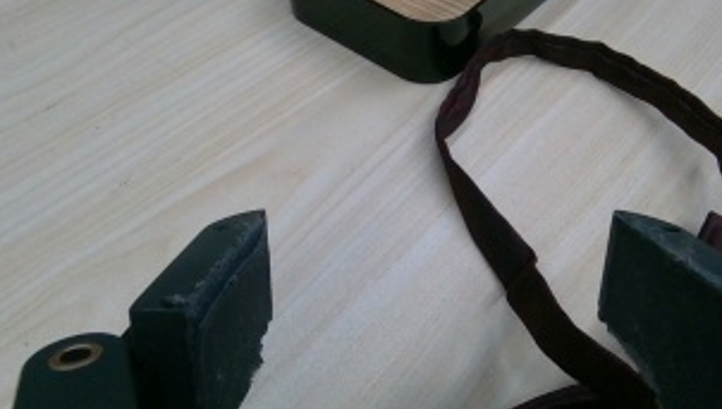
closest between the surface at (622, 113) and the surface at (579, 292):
the surface at (579, 292)
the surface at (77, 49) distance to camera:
24.4 centimeters
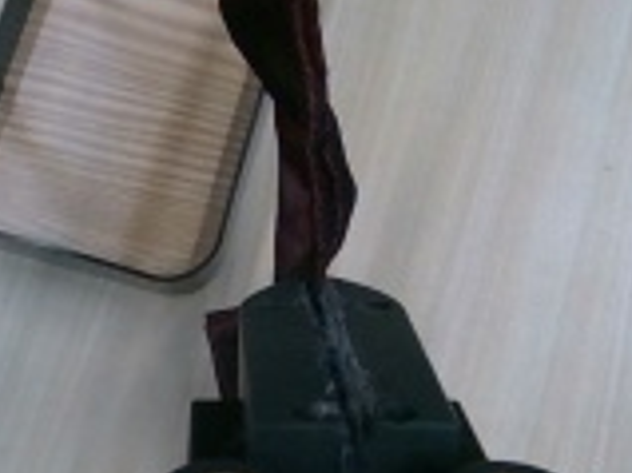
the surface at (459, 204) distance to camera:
32.4 centimeters
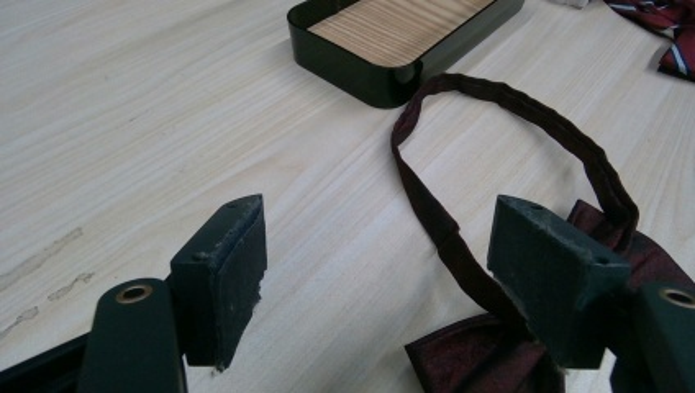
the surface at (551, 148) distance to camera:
20.8 centimeters
